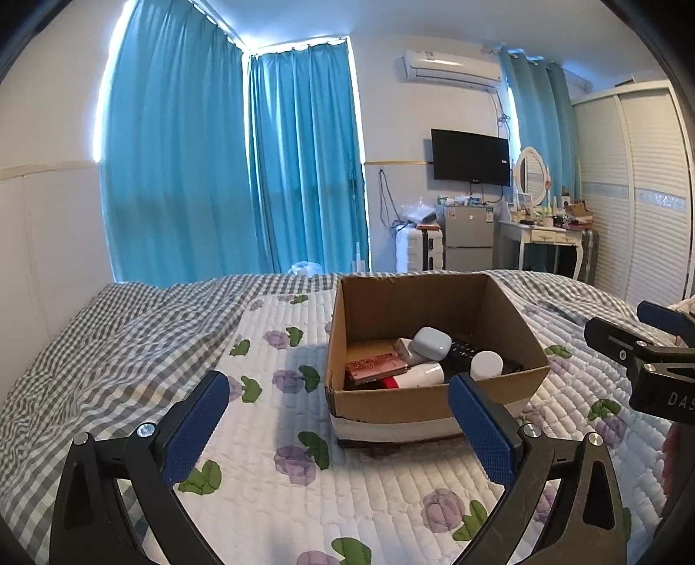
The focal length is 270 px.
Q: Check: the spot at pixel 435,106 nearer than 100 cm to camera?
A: No
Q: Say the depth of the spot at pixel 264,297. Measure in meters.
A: About 0.536 m
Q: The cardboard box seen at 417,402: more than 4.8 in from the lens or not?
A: Yes
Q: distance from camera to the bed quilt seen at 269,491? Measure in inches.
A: About 7.3 in
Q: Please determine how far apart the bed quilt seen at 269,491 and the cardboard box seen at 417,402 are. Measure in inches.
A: About 6.0 in
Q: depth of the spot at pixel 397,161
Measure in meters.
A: About 1.940 m
